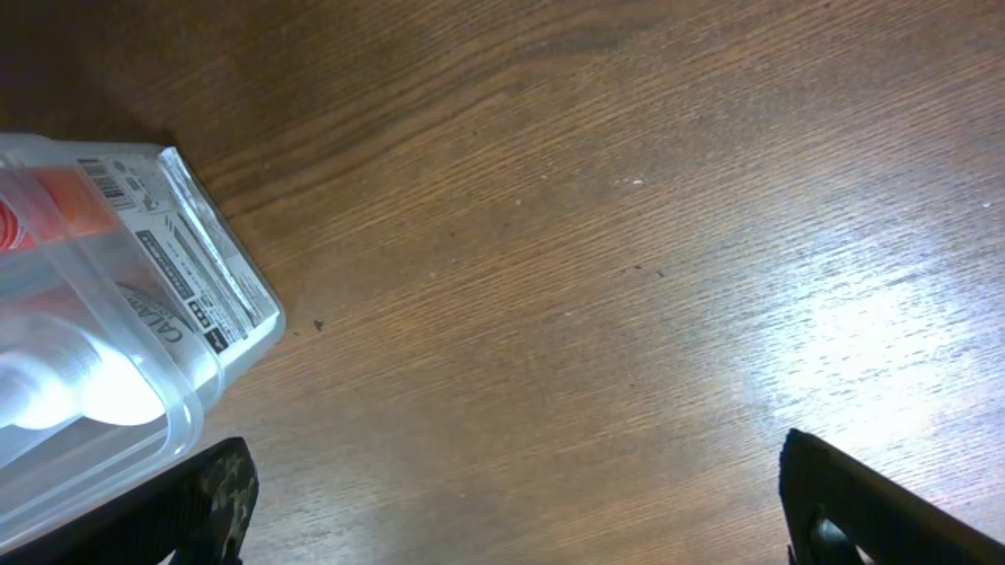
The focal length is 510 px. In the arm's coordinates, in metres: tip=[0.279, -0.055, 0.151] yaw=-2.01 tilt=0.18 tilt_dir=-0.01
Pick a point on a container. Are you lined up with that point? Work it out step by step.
Container: pixel (142, 311)
Where the gripper would land: (524, 265)
Offset right in the image ≈ -0.133 m
Offset up in the image ≈ 0.001 m
Image right, in the arm's axes = (cos(yaw), sin(yaw)) = (cos(-2.01), sin(-2.01)) = (-0.425, -0.905)
Image up, in the arm's axes = (-sin(yaw), cos(yaw)) = (0.905, -0.425)
Move = offset right · image right + offset up · image up = -0.133 · (-0.425, -0.905) + 0.001 · (0.905, -0.425) = (0.057, 0.120) m
Goal = tip + move = (0.279, -0.055) + (0.057, 0.120) = (0.336, 0.065) m
Length of the move = √(0.057² + 0.120²) = 0.133 m
Lined up (within 0.02 m)? 0.133 ≥ 0.02, so no
